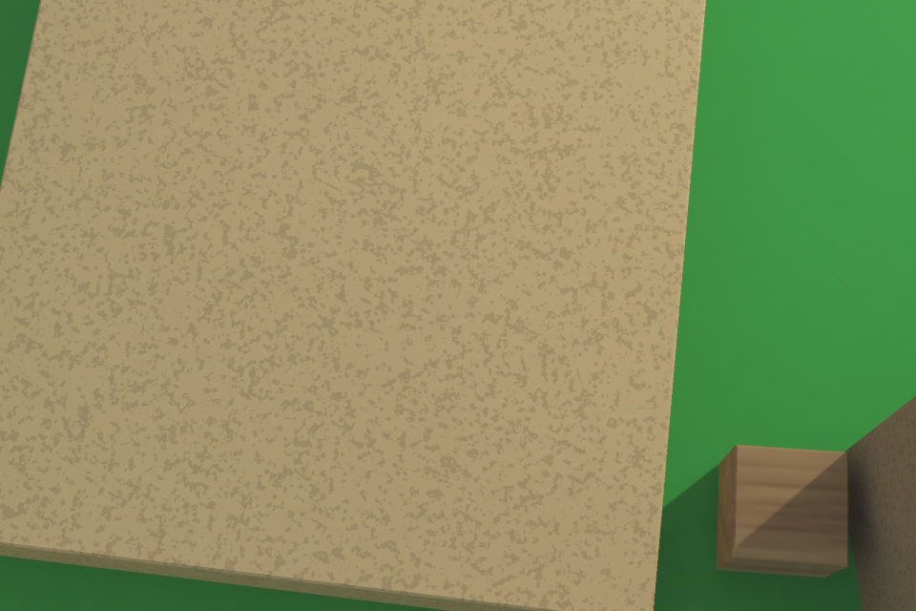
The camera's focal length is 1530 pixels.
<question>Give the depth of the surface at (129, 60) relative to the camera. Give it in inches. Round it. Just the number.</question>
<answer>20</answer>
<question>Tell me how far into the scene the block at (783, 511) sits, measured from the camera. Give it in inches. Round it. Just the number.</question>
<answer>19</answer>
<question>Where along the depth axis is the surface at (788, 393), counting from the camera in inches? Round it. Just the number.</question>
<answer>20</answer>
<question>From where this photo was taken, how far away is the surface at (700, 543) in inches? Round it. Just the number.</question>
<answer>20</answer>
